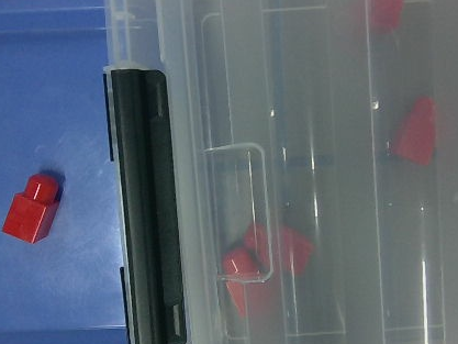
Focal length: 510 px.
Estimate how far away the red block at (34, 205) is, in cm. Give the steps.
True size ≈ 6.0 cm
Endpoints: (22, 238), (46, 175)
Apparent size = √((46 - 22)² + (238 - 175)²) = 67 px
Distance from the camera = focal length · true size / apparent size = 510 · 6.0 / 67 = 45.7 cm
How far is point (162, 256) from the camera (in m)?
0.307
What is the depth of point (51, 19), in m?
0.440
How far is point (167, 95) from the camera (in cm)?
30.4
